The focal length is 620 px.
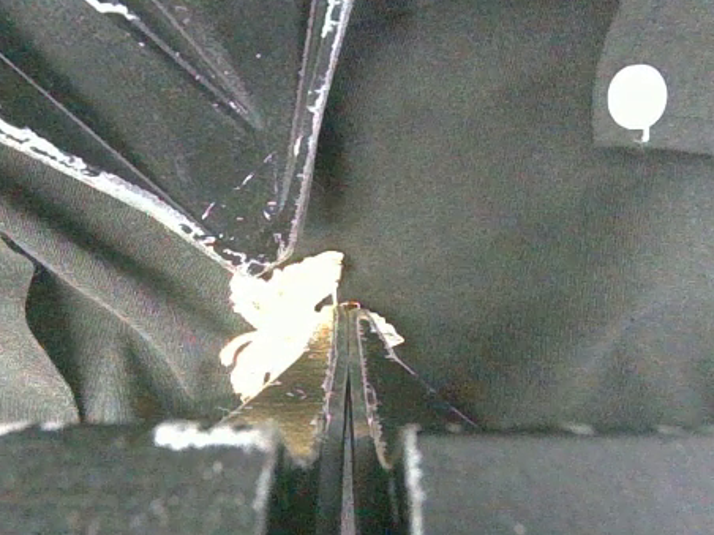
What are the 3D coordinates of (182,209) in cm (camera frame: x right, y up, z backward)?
(-3.1, 1.0, -10.9)

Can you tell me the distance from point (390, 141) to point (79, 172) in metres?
0.065

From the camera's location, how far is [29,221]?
0.137m

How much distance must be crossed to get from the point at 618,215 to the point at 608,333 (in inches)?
1.09

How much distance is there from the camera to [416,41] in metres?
0.124

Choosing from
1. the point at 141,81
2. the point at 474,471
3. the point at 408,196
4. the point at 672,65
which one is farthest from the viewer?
the point at 408,196

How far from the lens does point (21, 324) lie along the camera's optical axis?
0.144 metres

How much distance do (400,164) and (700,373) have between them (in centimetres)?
9.0

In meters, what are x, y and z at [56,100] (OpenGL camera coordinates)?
(-0.043, 0.024, -0.087)

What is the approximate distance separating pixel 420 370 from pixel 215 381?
0.071 metres

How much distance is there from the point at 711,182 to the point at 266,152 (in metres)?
0.093

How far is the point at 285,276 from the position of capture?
148 mm

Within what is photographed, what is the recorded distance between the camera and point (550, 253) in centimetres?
13.8

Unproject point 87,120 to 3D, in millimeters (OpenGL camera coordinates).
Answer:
(-41, 22, -92)

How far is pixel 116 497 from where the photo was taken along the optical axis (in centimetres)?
3.3

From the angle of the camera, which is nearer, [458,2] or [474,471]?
[474,471]

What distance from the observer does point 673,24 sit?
0.361 ft

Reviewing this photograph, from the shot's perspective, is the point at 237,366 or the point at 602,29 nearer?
the point at 602,29

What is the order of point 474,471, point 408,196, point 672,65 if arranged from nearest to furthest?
point 474,471 → point 672,65 → point 408,196

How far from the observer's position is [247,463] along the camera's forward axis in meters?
0.043

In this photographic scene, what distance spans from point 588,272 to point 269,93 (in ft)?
0.266

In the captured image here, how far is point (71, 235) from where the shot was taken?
14.0 centimetres

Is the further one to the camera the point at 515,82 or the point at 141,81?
the point at 515,82
